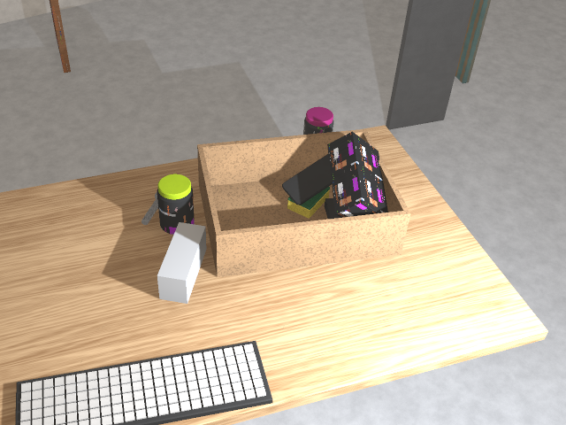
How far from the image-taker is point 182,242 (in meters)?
1.38

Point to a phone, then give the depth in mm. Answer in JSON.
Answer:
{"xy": [309, 181], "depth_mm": 1555}

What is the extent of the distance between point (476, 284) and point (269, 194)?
1.650 ft

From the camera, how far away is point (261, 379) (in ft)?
3.98

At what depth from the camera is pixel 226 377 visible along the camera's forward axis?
1.21 metres

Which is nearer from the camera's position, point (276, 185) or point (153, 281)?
point (153, 281)

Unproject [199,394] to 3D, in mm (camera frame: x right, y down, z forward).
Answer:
(-146, 317, 1185)

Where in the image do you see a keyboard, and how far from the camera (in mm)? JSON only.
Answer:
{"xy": [149, 390], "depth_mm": 1181}

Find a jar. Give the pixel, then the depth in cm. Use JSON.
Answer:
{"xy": [175, 202], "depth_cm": 142.4}

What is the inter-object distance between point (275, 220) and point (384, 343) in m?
0.39

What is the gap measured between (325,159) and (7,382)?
2.693ft

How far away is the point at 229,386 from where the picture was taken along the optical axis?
3.926 ft

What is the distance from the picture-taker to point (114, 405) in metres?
1.16

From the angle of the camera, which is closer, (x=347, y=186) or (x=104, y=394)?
(x=104, y=394)

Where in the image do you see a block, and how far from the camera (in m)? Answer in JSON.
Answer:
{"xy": [182, 263], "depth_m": 1.338}

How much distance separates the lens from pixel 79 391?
3.850 feet

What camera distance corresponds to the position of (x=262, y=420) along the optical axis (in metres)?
2.15

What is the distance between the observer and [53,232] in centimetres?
147.9

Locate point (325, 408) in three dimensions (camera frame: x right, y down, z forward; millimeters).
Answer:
(134, 626, 2192)

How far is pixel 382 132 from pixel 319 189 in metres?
0.37
